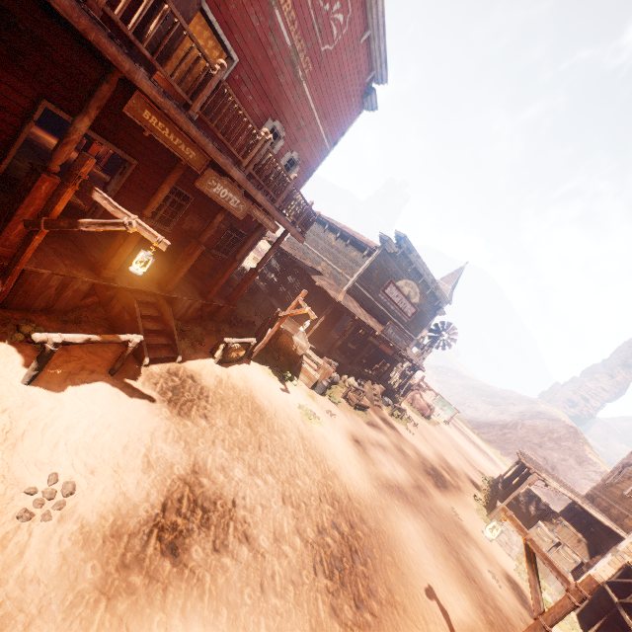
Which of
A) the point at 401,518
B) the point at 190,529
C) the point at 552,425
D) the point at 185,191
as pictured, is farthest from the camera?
the point at 552,425

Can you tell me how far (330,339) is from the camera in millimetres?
22781

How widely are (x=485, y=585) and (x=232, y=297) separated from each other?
13.2 meters

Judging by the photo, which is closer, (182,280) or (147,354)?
(147,354)

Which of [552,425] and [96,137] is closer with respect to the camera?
[96,137]

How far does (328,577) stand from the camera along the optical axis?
6.01 meters

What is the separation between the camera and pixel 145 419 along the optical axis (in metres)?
6.06

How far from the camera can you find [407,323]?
2356 cm

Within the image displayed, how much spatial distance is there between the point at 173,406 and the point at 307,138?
12.1m

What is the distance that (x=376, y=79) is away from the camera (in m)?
14.3

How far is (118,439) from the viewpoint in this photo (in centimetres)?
528

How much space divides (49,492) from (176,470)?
1.93 meters

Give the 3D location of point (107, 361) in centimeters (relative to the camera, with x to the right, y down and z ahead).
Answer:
(-435, 96, 658)

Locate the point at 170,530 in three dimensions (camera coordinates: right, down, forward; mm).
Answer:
(-2137, 3152, 4637)

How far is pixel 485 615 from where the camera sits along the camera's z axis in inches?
347

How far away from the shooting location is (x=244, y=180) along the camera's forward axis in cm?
772

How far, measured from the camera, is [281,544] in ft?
19.3

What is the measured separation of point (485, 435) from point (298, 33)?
6529 cm

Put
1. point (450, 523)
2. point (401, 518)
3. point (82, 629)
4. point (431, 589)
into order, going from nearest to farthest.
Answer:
point (82, 629), point (431, 589), point (401, 518), point (450, 523)

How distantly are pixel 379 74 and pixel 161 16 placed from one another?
12.6m

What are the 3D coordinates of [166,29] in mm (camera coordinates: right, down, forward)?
(-3153, -6046, 6660)

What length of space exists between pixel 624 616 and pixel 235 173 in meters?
20.0

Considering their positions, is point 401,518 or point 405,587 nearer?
point 405,587
